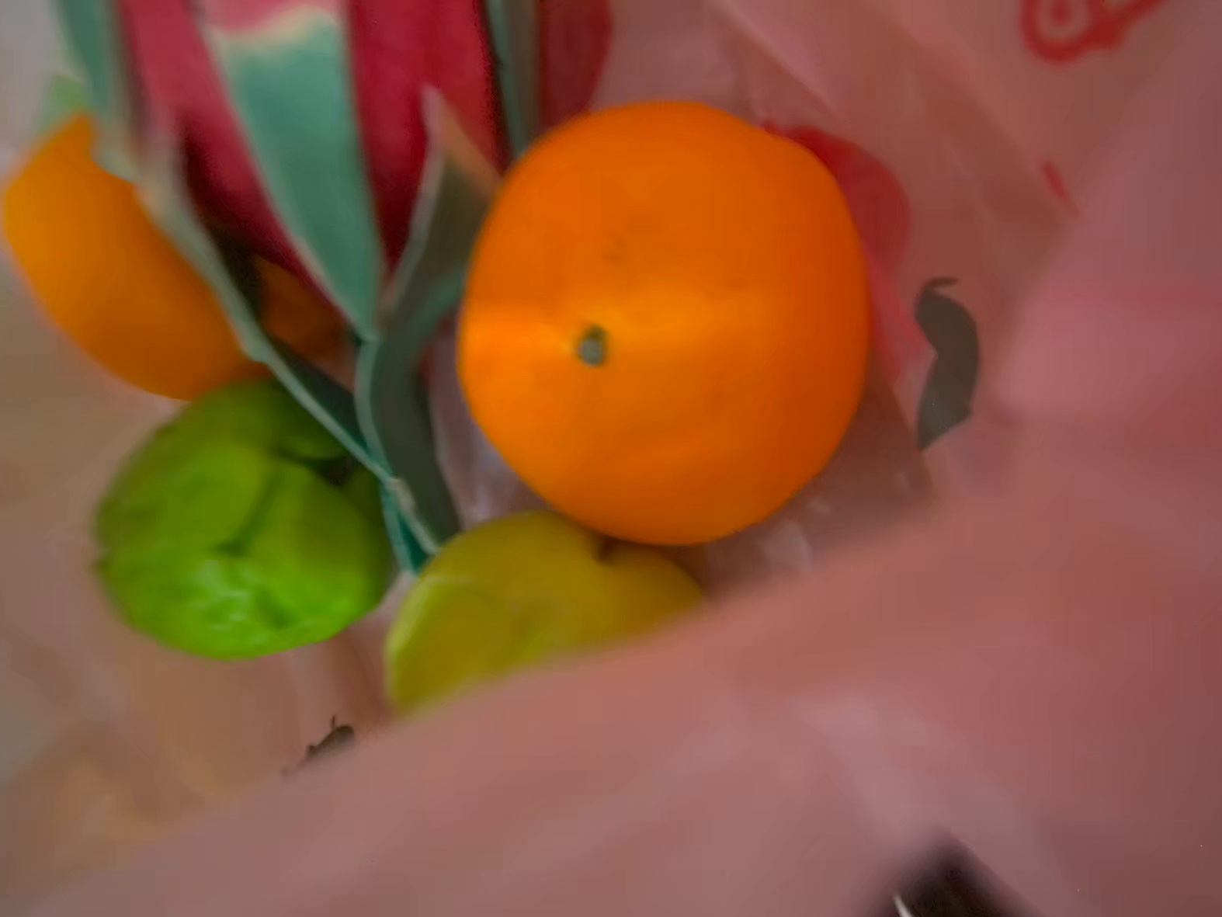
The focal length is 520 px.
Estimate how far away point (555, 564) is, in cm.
9.7
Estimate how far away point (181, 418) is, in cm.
12.2
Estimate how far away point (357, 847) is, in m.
0.086
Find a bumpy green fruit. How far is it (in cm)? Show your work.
Pixel: (242, 564)
Endpoints: (145, 444), (335, 634)
Size in the image = √((335 − 145)² + (634 − 444)²) = 269 px
True size ≈ 6.0 cm
Distance from the camera = focal length × true size / size in the image = 520 × 6.0 / 269 = 11.6 cm
